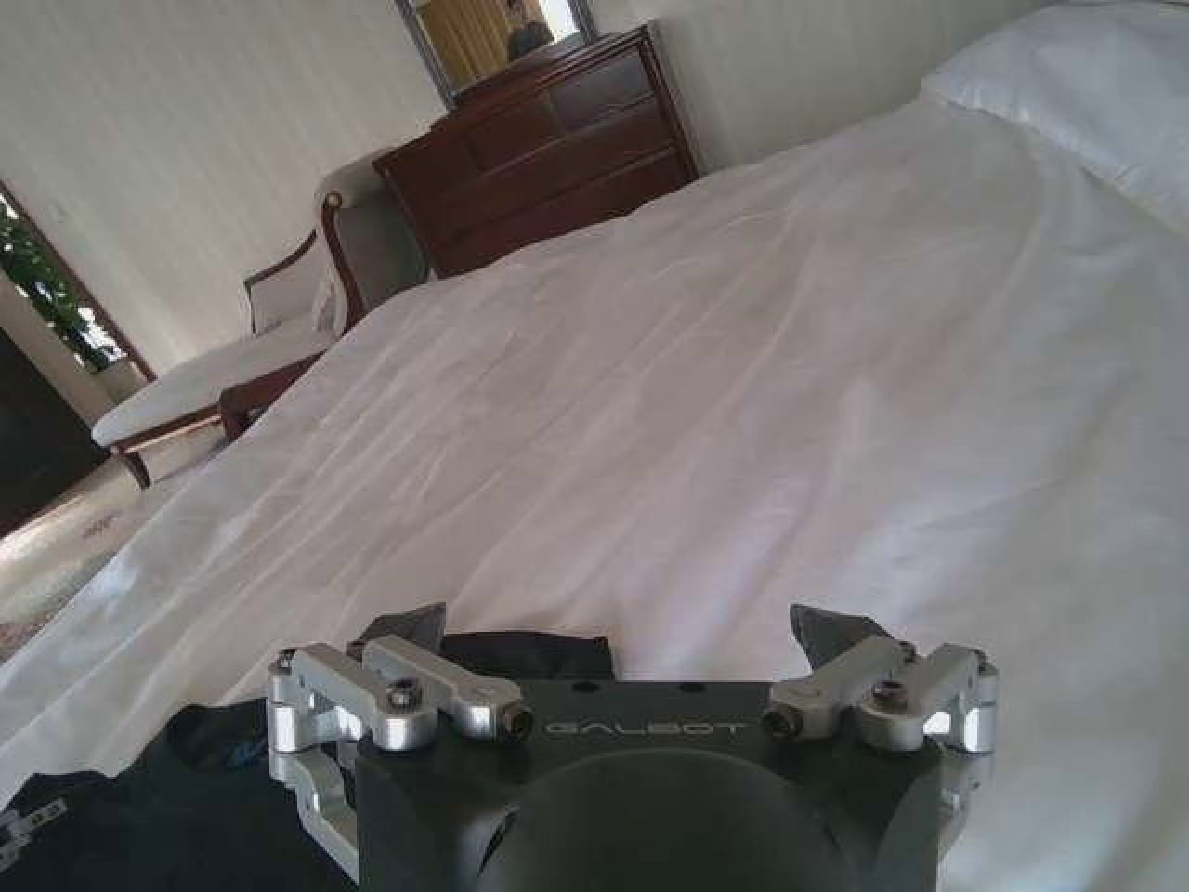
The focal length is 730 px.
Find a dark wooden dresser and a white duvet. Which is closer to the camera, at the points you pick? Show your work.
Dark wooden dresser: pixel (560, 149), depth ~ 274.4 cm
White duvet: pixel (868, 372), depth ~ 52.5 cm
Compare the depths: 52.5 < 274.4
Closer to the camera: white duvet
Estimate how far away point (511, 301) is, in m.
1.09
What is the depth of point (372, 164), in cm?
287.6
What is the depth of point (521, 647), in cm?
43.4
